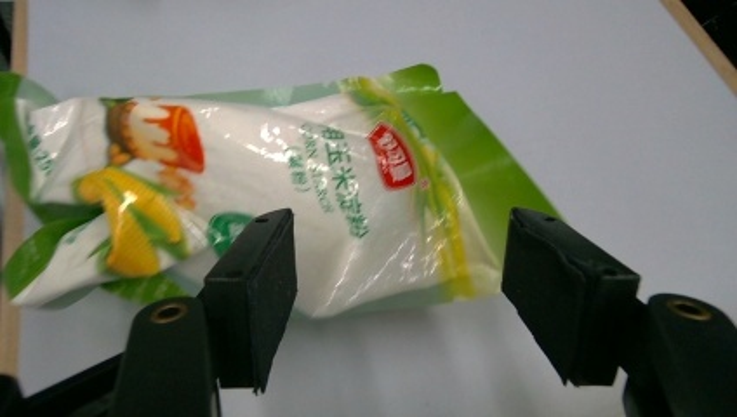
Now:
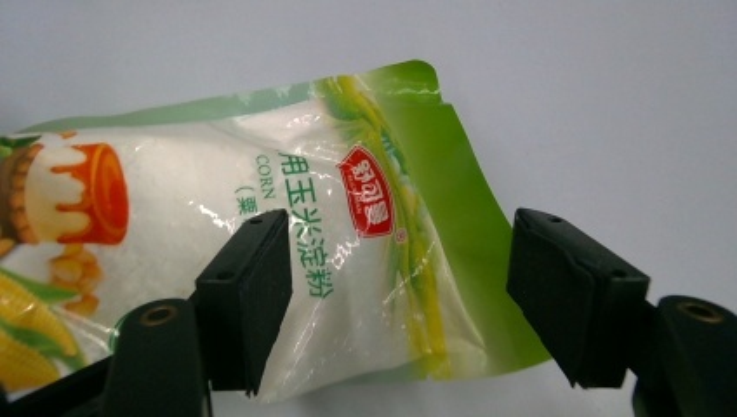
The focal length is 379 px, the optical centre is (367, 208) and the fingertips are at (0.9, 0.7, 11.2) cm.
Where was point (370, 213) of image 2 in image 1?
[395, 172]
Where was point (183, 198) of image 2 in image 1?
[245, 152]
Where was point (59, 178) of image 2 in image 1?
[151, 126]
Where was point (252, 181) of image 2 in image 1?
[299, 143]
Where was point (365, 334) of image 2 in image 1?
[399, 263]
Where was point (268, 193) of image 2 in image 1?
[312, 153]
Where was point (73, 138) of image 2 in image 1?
[158, 100]
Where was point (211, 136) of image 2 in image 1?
[262, 111]
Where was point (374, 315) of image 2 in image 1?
[405, 248]
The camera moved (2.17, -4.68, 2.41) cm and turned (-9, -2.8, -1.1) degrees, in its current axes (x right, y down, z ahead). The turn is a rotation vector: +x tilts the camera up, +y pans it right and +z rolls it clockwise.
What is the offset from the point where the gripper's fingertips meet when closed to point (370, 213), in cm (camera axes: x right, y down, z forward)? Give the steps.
In image 1: (395, 172)
Lens distortion: small
Corrected for the turn = (395, 172) rotated by (9, 2.8, 1.1) degrees = (416, 111)
Parallax in y = 111 - 213 = -102 px
Pixels from centre = 111 - 208 = -97 px
Depth = (focal length * move down - pixels from centre * move ahead) / parallax = (379 * (-4.68) - (-97) * 2.41) / (-102) = (-1773.72 - (-233.77)) / (-102) = -1539.95 / (-102) = 15.1 cm
Right of the camera = (x - centre x) * depth / focal length = (370 - 367) * 15.1 / 379 = 0.1 cm
Down from the camera = (y - centre y) * depth / focal length = (213 - 208) * 15.1 / 379 = 0.2 cm
From the fingertips = (right, down, depth) - fingertips = (0.1, 0.2, 15.1) - (0.9, 0.7, 11.2) = (-0.8, -0.5, 3.9) cm
Would the fingertips close on that exact spot? no
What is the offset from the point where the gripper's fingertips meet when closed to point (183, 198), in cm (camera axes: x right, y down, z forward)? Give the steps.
In image 1: (245, 152)
Lens distortion: small
Corrected for the turn = (245, 152) rotated by (9, 2.8, 1.1) degrees = (263, 88)
Parallax in y = 88 - 198 = -110 px
Pixels from centre = 88 - 208 = -120 px
Depth = (focal length * move down - pixels from centre * move ahead) / parallax = (379 * (-4.68) - (-120) * 2.41) / (-110) = (-1773.72 - (-289.2)) / (-110) = -1484.52 / (-110) = 13.5 cm
Right of the camera = (x - centre x) * depth / focal length = (183 - 367) * 13.5 / 379 = -6.6 cm
Down from the camera = (y - centre y) * depth / focal length = (198 - 208) * 13.5 / 379 = -0.4 cm
From the fingertips = (right, down, depth) - fingertips = (-6.6, -0.4, 13.5) - (0.9, 0.7, 11.2) = (-7.5, -1.1, 2.3) cm
Would the fingertips close on that exact spot? no
